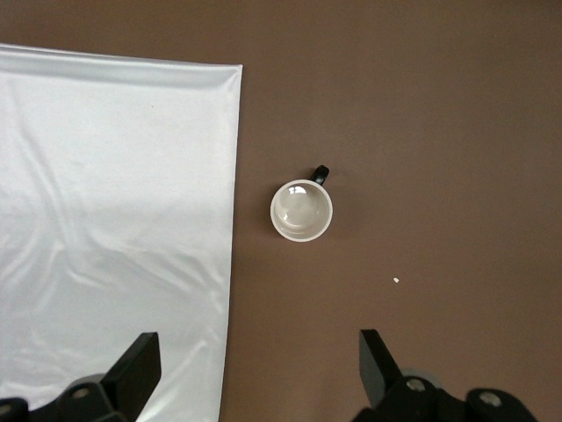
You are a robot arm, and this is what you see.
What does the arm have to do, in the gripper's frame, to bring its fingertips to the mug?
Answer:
1.9 in right, 0.5 in up, 17.5 in forward
